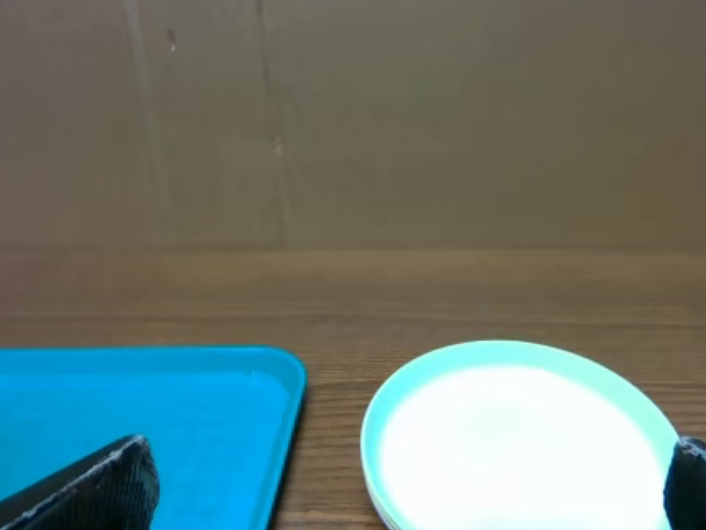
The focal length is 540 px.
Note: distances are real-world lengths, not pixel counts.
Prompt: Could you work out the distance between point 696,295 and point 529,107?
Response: 25.0 cm

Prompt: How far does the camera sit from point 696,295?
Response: 46.9 cm

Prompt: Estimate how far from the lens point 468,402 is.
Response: 35.0 cm

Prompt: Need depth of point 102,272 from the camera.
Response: 62.1 cm

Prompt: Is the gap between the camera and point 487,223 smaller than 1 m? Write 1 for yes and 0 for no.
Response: 1

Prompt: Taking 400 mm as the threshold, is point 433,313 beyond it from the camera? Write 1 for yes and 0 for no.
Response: 1

